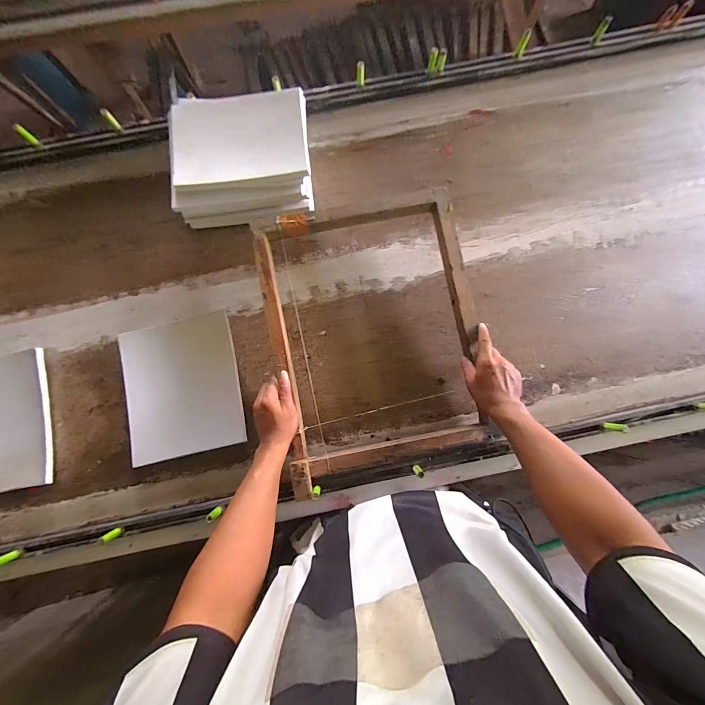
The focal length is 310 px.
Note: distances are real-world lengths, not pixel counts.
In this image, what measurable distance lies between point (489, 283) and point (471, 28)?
1.065 m

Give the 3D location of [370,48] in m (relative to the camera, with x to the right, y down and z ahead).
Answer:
(0.067, -1.139, 1.166)

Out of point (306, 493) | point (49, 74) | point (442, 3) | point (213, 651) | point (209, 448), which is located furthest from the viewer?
point (49, 74)

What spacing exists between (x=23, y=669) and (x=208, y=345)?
1.400 meters

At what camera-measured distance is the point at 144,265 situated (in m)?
0.666

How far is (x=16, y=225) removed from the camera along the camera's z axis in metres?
0.667

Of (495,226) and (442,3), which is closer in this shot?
(495,226)

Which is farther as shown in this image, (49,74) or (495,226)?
(49,74)

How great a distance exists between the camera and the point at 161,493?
0.607 meters

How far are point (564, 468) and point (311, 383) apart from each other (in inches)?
17.00

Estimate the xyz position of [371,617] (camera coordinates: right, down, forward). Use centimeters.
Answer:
(1.8, 25.3, 29.8)

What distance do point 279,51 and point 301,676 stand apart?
5.409 feet

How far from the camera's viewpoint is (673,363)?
0.621 m

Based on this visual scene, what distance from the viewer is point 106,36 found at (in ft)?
3.114

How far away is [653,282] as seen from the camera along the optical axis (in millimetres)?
674

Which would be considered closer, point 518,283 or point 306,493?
point 306,493

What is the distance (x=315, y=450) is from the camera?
0.623 meters

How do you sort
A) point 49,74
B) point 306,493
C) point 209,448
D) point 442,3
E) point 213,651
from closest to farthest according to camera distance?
point 213,651, point 306,493, point 209,448, point 442,3, point 49,74

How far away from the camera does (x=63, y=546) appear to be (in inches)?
22.85

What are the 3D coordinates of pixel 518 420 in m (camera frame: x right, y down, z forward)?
(0.260, 0.107, 0.488)

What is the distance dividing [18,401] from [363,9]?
1.550m

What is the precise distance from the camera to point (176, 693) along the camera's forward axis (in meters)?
0.253

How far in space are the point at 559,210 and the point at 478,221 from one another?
0.174 m
